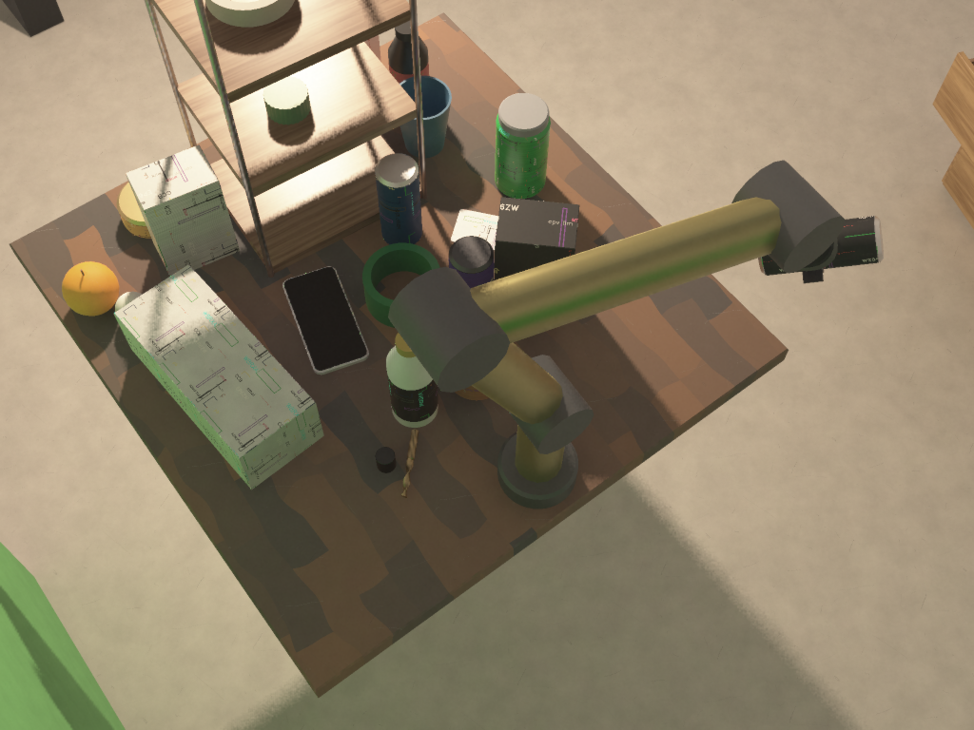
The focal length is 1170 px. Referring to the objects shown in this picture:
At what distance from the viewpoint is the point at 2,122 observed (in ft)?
8.955

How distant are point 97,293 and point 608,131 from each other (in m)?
1.584

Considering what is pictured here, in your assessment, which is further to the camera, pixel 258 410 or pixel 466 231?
pixel 466 231

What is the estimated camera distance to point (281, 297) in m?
1.481

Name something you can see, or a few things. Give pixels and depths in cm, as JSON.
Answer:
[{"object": "phone", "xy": [325, 320], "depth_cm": 145.5}, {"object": "can", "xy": [399, 199], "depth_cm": 142.6}]

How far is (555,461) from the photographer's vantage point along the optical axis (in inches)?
50.66

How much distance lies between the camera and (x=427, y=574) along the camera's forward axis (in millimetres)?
1303

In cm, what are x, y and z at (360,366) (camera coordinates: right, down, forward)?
(-15.4, 0.2, 143.3)

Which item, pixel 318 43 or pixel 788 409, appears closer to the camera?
pixel 318 43

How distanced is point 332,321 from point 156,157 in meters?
1.416

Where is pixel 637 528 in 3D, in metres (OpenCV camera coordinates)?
(0.289, 0.315, 2.246)

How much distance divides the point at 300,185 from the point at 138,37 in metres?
1.555

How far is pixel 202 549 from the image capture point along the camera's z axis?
2.215 metres

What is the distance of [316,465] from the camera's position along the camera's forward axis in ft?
4.485

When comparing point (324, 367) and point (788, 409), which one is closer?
point (324, 367)

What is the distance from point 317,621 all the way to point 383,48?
2.785ft

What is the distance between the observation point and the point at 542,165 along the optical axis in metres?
1.517

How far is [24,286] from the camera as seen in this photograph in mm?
2504
